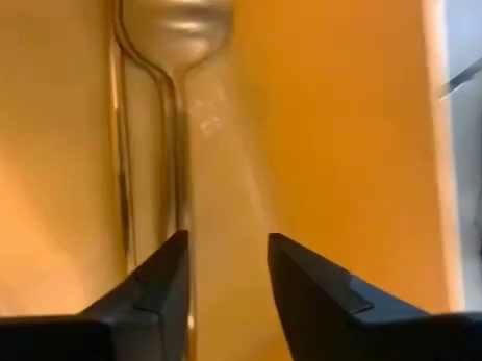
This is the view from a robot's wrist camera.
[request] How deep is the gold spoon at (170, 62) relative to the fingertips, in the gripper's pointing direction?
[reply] 41 millimetres
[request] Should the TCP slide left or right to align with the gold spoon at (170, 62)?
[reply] left
